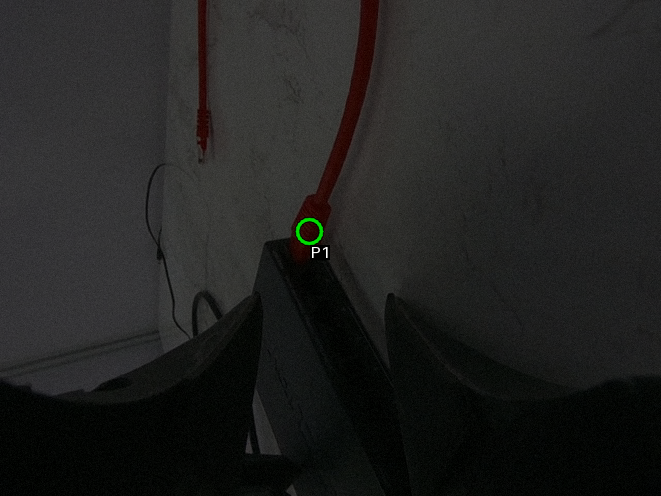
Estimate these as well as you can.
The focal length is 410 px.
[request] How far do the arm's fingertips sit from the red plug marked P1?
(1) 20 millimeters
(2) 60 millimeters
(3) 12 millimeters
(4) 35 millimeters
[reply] (4) 35 millimeters
